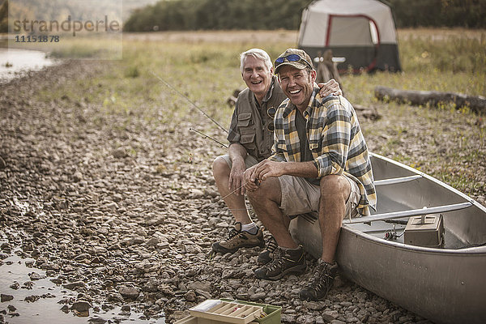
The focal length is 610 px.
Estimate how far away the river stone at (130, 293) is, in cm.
436.3
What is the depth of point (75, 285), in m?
4.574
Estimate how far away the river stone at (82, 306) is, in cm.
419.9
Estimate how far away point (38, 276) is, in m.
4.762
